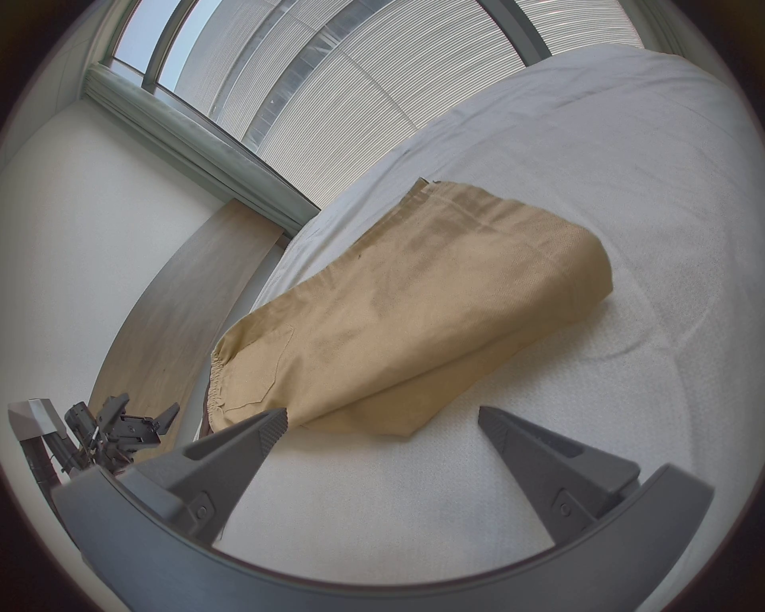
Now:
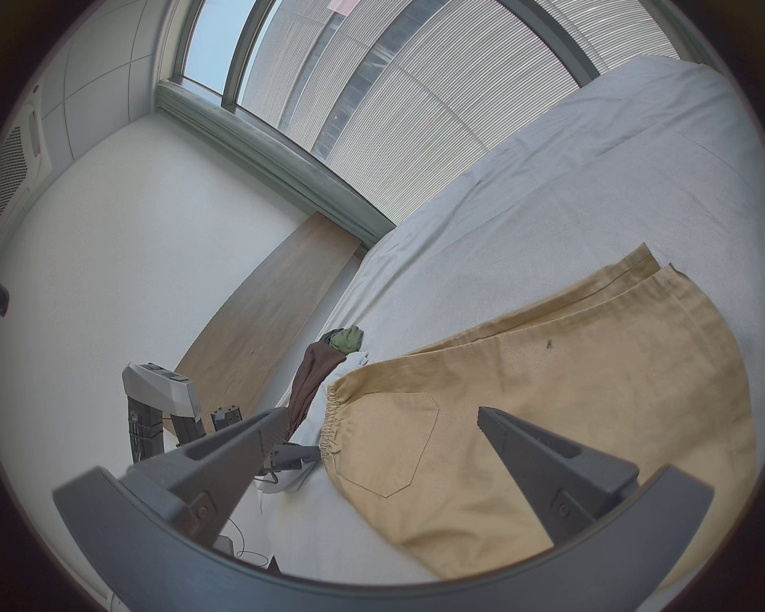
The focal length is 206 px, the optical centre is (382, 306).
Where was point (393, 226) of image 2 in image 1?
[319, 211]
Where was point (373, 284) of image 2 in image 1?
[287, 277]
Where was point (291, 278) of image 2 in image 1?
[201, 276]
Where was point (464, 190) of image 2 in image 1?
[391, 163]
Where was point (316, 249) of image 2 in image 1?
[232, 240]
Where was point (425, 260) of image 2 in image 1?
[337, 243]
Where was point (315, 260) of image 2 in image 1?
[230, 254]
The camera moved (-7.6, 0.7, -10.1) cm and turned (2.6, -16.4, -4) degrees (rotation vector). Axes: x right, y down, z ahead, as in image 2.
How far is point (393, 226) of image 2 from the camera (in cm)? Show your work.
Match in image 1: (319, 211)
Lens distortion: small
With the camera's turn undone = (319, 211) rotated by (-2.6, 16.4, 4) degrees = (386, 224)
Disparity in x = 386 − 393 = -7 px, too small to triangulate
Estimated depth ≈ 128.1 cm
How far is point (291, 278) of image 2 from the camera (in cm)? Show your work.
Match in image 1: (201, 276)
Lens distortion: too large to triangulate
Estimated depth ≈ 107.7 cm
